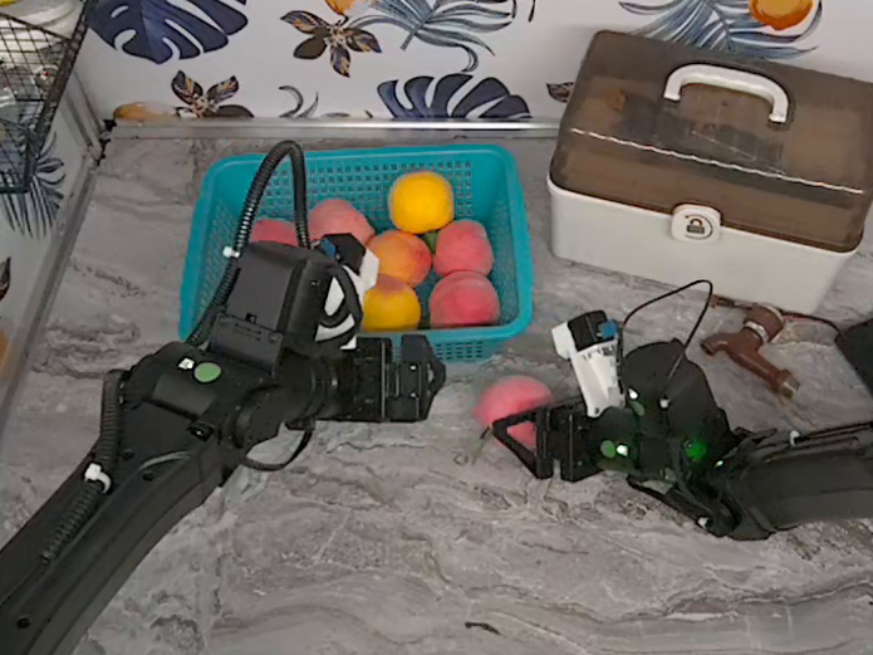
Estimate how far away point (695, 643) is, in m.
0.837
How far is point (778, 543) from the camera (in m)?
0.896
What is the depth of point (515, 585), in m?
0.868
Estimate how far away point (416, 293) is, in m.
1.006
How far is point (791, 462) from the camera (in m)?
0.644
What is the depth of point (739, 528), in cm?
72.3
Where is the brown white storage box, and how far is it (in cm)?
(741, 172), 91.3 cm
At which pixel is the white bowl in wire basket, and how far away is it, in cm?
(14, 35), 81.4 cm
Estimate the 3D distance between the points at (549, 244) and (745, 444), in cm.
40.1
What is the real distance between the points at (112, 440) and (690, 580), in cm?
56.5
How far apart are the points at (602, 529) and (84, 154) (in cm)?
84.5
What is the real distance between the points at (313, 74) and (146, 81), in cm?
21.9
